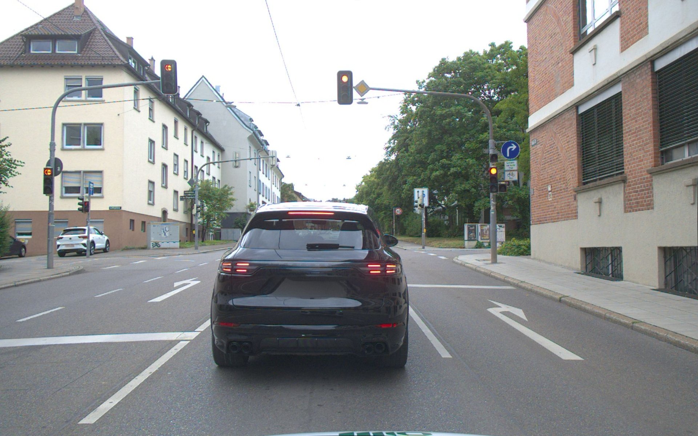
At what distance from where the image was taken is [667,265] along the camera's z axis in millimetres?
11964

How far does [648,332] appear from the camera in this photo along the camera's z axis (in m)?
8.23

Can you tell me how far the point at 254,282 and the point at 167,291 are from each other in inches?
314

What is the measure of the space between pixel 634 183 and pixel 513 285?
3.51 m

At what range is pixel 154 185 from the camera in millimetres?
43038

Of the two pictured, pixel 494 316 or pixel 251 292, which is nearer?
pixel 251 292

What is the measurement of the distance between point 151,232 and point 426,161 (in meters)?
20.1

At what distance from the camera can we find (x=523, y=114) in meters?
24.3

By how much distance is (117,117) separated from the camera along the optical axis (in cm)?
3713

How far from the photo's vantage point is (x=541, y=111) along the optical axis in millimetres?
18967

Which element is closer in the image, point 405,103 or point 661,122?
point 661,122

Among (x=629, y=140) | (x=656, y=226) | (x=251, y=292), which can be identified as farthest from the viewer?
(x=629, y=140)

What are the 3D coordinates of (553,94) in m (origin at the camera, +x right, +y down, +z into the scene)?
(6.08, -3.50, 17.96)

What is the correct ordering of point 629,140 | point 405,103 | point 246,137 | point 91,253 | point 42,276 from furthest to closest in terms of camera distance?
point 246,137
point 405,103
point 91,253
point 42,276
point 629,140

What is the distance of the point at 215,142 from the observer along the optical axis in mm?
68229

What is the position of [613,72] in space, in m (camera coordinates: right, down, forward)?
(6.20, -3.23, 14.03)

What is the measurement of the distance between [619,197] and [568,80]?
14.7 feet

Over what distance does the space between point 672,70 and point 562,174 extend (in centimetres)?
572

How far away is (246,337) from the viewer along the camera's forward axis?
5296 millimetres

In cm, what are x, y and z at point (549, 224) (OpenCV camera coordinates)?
(610, 31, 1841)

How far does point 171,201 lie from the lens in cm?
4712

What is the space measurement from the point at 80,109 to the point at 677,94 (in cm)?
3501

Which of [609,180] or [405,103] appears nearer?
[609,180]
